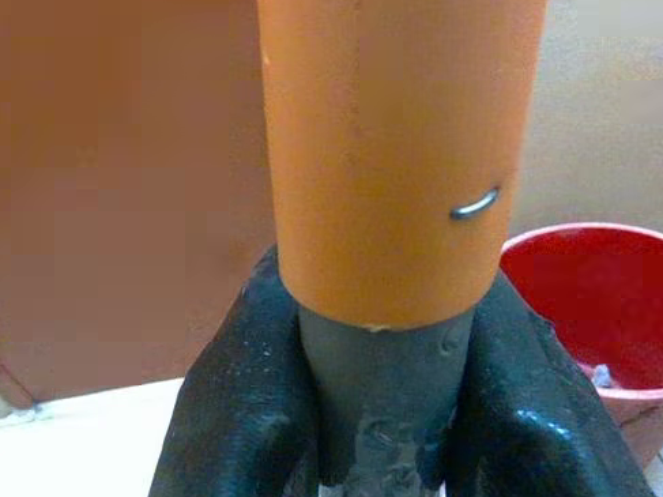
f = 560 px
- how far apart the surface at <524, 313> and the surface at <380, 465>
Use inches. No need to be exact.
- About 1in, straight-line.
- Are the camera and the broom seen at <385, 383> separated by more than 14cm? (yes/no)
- no
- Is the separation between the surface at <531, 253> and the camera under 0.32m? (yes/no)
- no
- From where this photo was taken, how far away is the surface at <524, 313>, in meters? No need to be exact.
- 0.07m or so.
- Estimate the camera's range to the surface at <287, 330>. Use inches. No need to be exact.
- Estimated at 3in.
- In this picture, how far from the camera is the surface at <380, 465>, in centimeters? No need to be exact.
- Depth: 7cm.
